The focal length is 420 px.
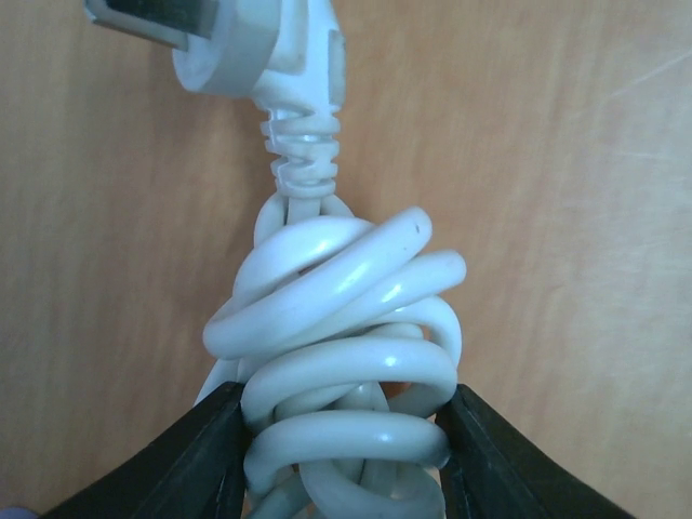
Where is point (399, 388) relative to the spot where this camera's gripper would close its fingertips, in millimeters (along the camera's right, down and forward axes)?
(13, -3, 4)

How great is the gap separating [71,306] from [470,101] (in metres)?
0.119

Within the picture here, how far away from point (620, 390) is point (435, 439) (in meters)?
0.060

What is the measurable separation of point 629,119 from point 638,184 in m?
0.015

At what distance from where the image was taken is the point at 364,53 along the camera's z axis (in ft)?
0.335

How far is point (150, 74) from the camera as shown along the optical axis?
0.107 m

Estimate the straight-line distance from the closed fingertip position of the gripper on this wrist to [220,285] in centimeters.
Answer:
4.6

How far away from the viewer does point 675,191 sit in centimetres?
10.0

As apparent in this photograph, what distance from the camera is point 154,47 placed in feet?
0.350

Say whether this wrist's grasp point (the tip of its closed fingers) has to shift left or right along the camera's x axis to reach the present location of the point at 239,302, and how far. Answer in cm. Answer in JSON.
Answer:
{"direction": "left", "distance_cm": 2.1}

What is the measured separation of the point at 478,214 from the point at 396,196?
0.068ft

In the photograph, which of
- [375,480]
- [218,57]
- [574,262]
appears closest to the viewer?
[218,57]

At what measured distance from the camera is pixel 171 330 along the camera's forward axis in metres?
0.115

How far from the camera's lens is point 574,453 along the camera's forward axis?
109 mm

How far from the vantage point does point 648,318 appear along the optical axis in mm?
104

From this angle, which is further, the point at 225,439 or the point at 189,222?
the point at 189,222

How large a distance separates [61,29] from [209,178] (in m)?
0.054

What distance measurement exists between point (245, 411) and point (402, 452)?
1.18 inches

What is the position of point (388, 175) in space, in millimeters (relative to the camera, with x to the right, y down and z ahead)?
(11, -20, 105)

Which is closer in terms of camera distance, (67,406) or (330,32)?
(330,32)

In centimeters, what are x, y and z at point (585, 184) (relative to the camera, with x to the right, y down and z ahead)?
(5.9, -1.7, 10.1)

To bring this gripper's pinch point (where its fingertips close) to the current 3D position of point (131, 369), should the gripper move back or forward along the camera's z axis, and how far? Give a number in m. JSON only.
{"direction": "forward", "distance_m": 0.023}

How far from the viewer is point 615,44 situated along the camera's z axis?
97mm

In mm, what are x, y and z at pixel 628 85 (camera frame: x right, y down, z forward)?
(67, -40, 98)

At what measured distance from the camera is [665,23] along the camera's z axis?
96 millimetres

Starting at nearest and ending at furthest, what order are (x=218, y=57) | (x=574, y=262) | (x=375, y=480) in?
(x=218, y=57) → (x=375, y=480) → (x=574, y=262)

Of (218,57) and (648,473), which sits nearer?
(218,57)
